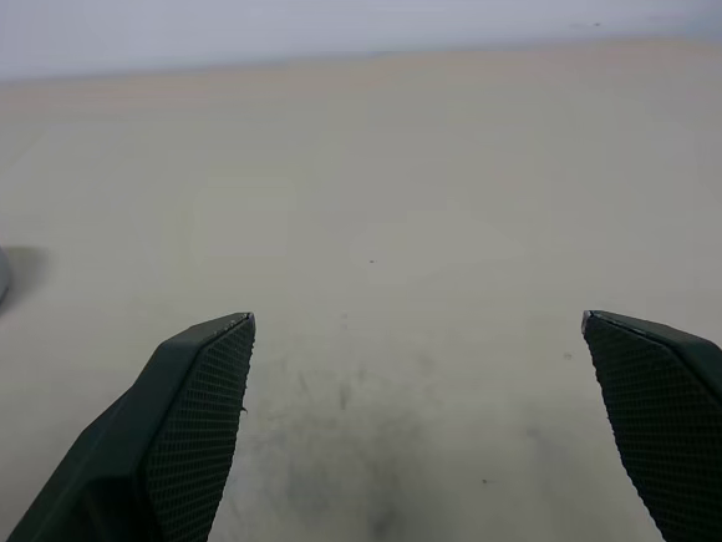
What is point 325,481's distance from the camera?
15.3cm

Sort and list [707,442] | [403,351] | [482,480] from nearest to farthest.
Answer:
1. [707,442]
2. [482,480]
3. [403,351]

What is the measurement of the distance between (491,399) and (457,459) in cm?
2.7

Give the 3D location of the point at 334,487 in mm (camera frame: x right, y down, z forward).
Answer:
(-8, 67, 152)

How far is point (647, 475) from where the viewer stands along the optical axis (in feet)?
0.270

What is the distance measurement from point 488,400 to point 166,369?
0.126 m

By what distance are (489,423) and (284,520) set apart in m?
0.071

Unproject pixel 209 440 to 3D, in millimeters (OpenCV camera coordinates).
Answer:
(-24, 27, 77)

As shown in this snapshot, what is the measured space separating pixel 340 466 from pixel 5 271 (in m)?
0.175

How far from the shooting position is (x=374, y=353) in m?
0.197

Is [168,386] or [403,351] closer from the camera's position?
[168,386]

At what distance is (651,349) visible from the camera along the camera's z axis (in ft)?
0.263

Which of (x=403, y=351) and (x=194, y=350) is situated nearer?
(x=194, y=350)

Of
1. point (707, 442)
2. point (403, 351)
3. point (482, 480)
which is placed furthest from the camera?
point (403, 351)

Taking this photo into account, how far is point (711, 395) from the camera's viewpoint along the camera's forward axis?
0.067 m

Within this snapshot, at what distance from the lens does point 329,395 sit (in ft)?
0.595

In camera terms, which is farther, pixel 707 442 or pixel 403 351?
pixel 403 351

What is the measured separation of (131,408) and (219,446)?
0.83 inches

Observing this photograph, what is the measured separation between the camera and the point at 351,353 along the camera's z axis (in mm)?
198

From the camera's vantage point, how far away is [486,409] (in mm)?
168

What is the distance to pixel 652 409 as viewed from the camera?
0.080 m

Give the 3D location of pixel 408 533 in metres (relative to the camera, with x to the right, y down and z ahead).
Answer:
(0.013, 0.073, 0.136)

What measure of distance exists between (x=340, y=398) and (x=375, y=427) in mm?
19
